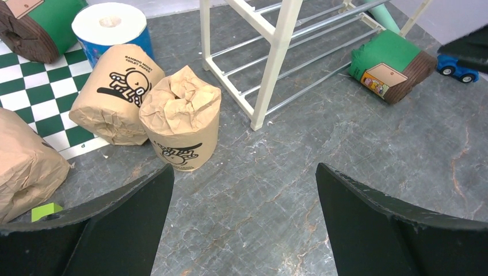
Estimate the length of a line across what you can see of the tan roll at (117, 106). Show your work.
Real size ~ 14.2 cm
Opposite edges: (100, 137), (148, 56)
Apparent size = sqrt((148 - 100)**2 + (137 - 56)**2) = 94 px
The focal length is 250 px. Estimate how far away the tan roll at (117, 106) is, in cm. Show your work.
Distance = focal length * real size / apparent size = 250 * 14.2 / 94 = 37.8 cm
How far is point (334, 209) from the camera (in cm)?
12.0
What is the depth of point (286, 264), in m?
0.348
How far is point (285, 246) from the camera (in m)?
0.360
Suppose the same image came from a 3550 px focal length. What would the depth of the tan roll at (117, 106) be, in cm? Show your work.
Distance = focal length * real size / apparent size = 3550 * 14.2 / 94 = 536.3 cm
